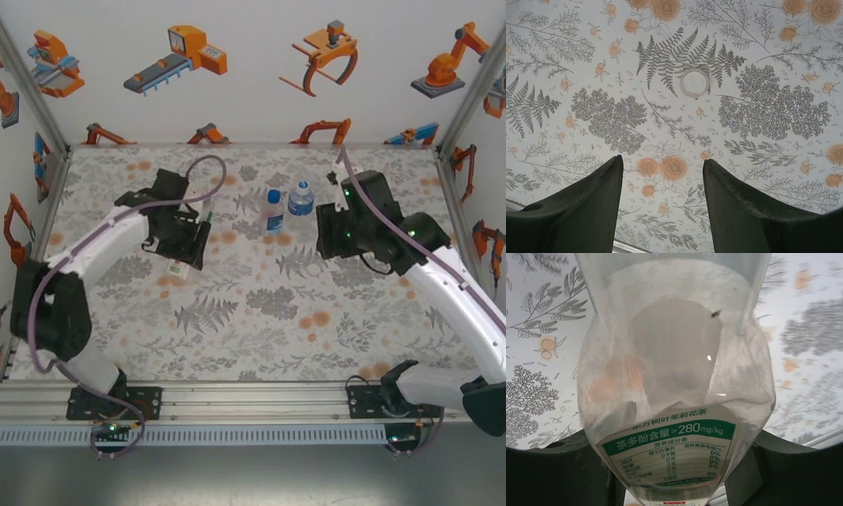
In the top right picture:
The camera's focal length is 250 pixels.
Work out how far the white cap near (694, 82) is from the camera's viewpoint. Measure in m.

0.363

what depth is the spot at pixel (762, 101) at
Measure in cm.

36.1

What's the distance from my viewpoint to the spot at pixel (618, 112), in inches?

14.9

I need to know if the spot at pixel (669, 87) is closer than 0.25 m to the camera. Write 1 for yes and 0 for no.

0

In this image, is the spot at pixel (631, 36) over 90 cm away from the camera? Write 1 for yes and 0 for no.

0

